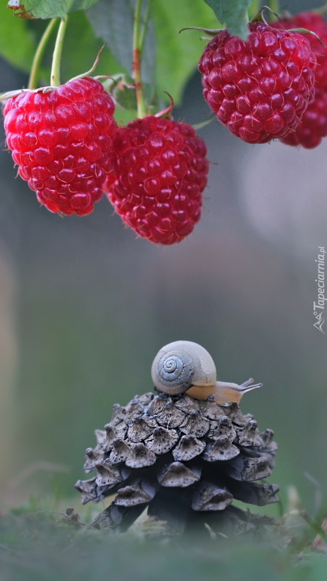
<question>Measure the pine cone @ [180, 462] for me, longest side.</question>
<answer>35 millimetres</answer>
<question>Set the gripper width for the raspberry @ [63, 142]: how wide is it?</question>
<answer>20 millimetres</answer>
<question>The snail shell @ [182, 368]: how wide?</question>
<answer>12 millimetres</answer>
